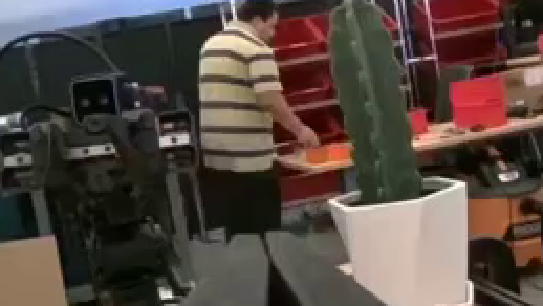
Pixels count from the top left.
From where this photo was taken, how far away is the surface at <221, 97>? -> 3018 millimeters
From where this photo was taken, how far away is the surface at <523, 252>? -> 3386 millimeters
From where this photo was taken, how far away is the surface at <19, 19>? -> 4469 millimeters
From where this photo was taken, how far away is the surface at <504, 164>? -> 3529 millimeters
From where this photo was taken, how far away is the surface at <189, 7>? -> 4773 millimeters
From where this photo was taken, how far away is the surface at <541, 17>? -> 4455 millimeters
